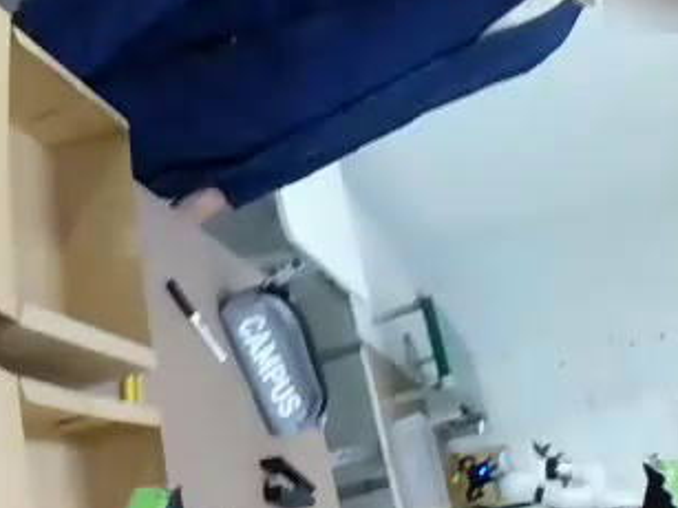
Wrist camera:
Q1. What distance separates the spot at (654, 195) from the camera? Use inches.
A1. 148.1 inches

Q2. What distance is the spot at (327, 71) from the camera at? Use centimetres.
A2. 90.8 centimetres

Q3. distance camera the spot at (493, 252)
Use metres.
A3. 3.915 metres

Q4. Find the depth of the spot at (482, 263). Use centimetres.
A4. 391.2 centimetres

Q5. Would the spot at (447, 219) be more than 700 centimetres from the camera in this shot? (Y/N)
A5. N

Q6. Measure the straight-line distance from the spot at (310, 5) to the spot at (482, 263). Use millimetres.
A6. 3153 millimetres

